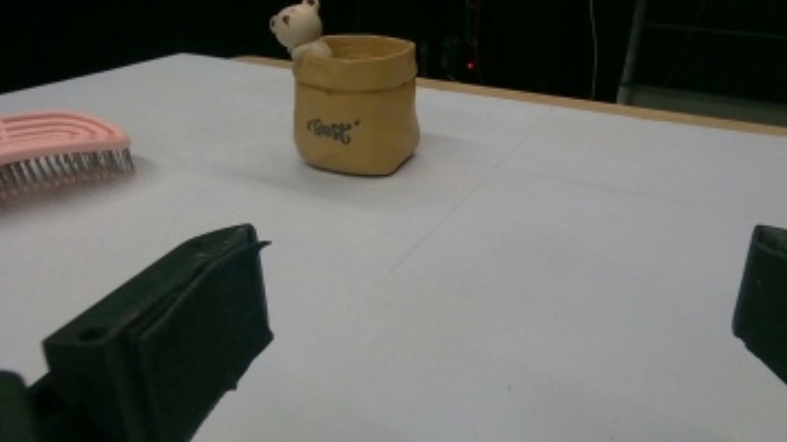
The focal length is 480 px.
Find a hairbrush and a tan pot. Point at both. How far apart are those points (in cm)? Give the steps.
Hairbrush: pixel (51, 144), depth ≈ 27.4 cm
Tan pot: pixel (357, 107), depth ≈ 29.2 cm
Offset in the image plane ≈ 17.4 cm
Depth offset = 29.2 - 27.4 = 1.8 cm
Straight-line distance = √(offset in the image plane² + depth offset²) = √(17.4² + 1.8²) = 17.5 cm
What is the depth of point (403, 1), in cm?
161.0
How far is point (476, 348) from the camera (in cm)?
18.9
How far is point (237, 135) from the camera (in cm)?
38.2
